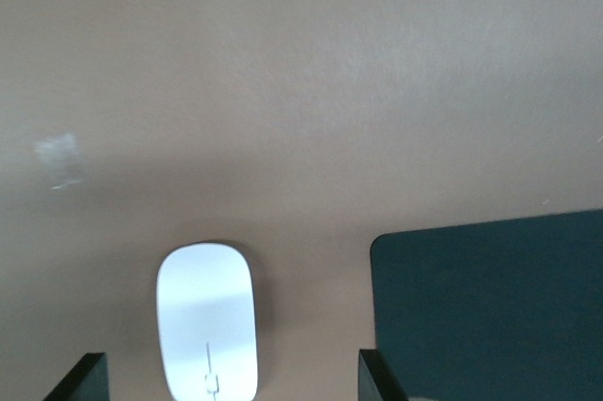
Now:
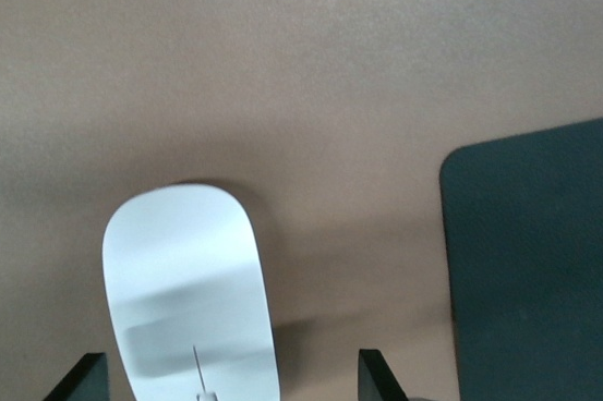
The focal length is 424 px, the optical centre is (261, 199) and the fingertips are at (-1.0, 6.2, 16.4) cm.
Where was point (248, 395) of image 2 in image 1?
[237, 378]
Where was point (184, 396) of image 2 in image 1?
[197, 375]
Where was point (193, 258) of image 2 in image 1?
[213, 288]
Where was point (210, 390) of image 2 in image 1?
[214, 373]
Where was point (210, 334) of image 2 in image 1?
[218, 336]
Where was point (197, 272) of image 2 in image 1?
[214, 296]
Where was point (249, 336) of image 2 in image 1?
[242, 339]
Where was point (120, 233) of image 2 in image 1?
[169, 270]
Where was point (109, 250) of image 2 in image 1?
[161, 279]
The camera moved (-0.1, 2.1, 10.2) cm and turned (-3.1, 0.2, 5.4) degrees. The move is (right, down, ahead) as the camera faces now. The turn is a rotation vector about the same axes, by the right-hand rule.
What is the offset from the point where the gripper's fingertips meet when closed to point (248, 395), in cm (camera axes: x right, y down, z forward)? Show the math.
In image 1: (237, 378)
Lens distortion: small
Without the rotation = (237, 378) rotated by (3.1, -0.2, -5.4) degrees = (252, 353)
Shift in y = 353 - 395 = -42 px
Pixels from centre = 353 - 199 = 154 px
Depth = (focal length × move down - pixels from centre × move ahead) / shift = (424 × 2.1 - 154 × 10.2) / (-42) = (890.4 - 1570.8) / (-42) = -680.4 / (-42) = 16.2 cm
Right of the camera = (x - centre x) × depth / focal length = (248 - 261) × 16.2 / 424 = -0.5 cm
Down from the camera = (y - centre y) × depth / focal length = (395 - 199) × 16.2 / 424 = 7.5 cm
From the fingertips = (right, down, depth) - fingertips = (-0.5, 7.5, 16.2) - (-1.0, 6.2, 16.4) = (0.5, 1.3, -0.2) cm
Between the fingers? maybe
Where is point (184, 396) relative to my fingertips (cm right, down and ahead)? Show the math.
In image 1: (197, 375)
Lens distortion: small
Without the rotation = (197, 375) rotated by (3.1, -0.2, -5.4) degrees = (212, 354)
Shift in y = 354 - 396 = -42 px
Pixels from centre = 354 - 199 = 155 px
Depth = (focal length × move down - pixels from centre × move ahead) / shift = (424 × 2.1 - 155 × 10.2) / (-42) = (890.4 - 1581) / (-42) = -690.6 / (-42) = 16.4 cm
Right of the camera = (x - centre x) × depth / focal length = (184 - 261) × 16.4 / 424 = -3.0 cm
Down from the camera = (y - centre y) × depth / focal length = (396 - 199) × 16.4 / 424 = 7.6 cm
From the fingertips = (right, down, depth) - fingertips = (-3.0, 7.6, 16.4) - (-1.0, 6.2, 16.4) = (-2.0, 1.4, 0.0) cm
Between the fingers? maybe
